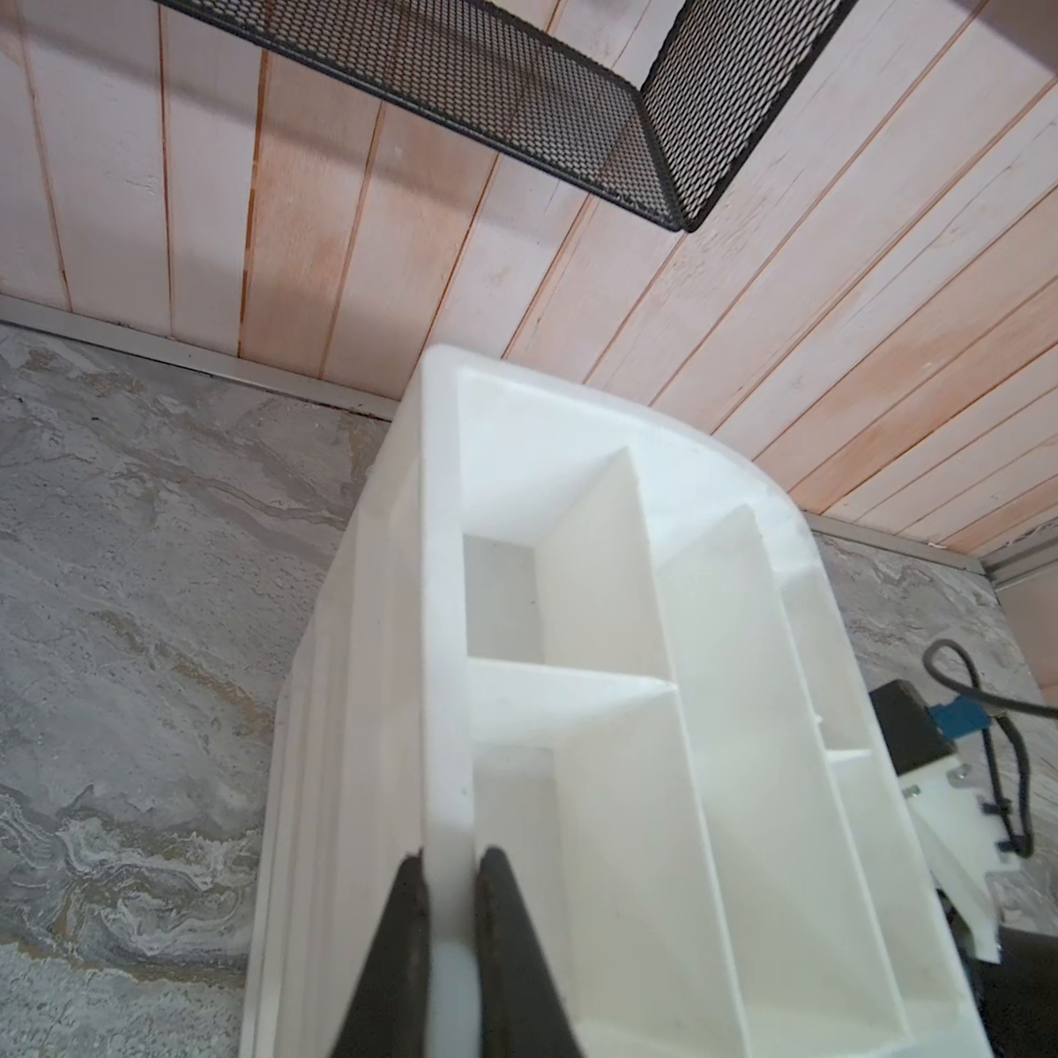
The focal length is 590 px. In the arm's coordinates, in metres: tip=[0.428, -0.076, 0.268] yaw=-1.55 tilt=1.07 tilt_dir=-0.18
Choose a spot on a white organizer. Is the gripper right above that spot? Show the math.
White organizer: pixel (577, 685)
Going straight down, the gripper lands at: (279, 919)
Error right in the image ≈ 0.047 m
Error up in the image ≈ 0.045 m
Image right, in the arm's axes = (cos(yaw), sin(yaw)) = (cos(-1.55), sin(-1.55)) = (0.021, -1.000)
Image up, in the arm's axes = (-sin(yaw), cos(yaw)) = (1.000, 0.021)
Move = error right * image right + error up * image up = 0.047 * (0.021, -1.000) + 0.045 * (1.000, 0.021) = (0.046, -0.046) m
New position = tip + move = (0.428, -0.076) + (0.046, -0.046) = (0.474, -0.122) m
Length of the move = sqrt(0.046^2 + (-0.046)^2) = 0.065 m
Lined up (within 0.02 m)? 0.065 >= 0.02, so no
